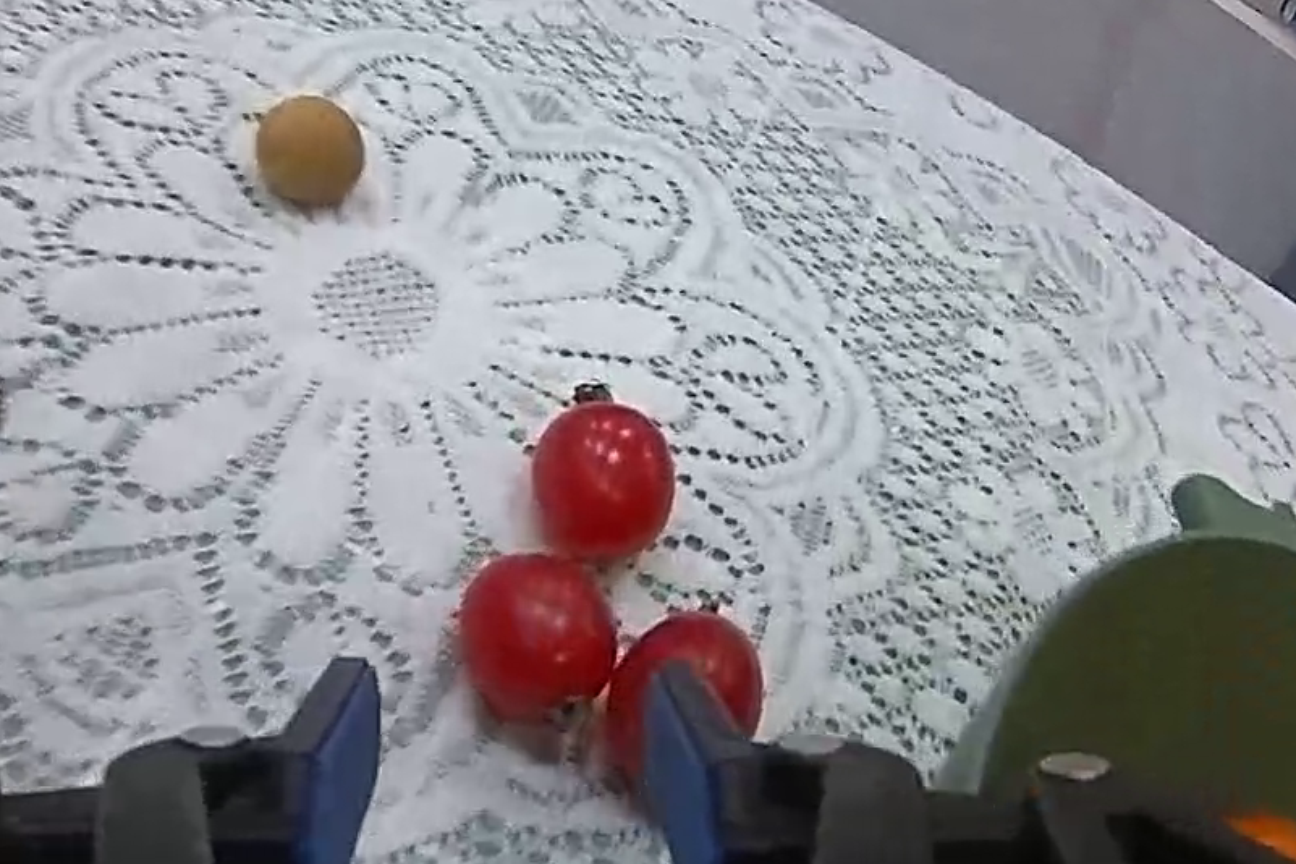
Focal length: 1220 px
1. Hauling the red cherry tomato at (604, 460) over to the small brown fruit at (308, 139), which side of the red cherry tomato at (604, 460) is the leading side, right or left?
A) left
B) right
A
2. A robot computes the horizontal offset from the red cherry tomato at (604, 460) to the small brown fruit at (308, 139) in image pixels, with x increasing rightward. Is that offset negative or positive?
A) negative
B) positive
A
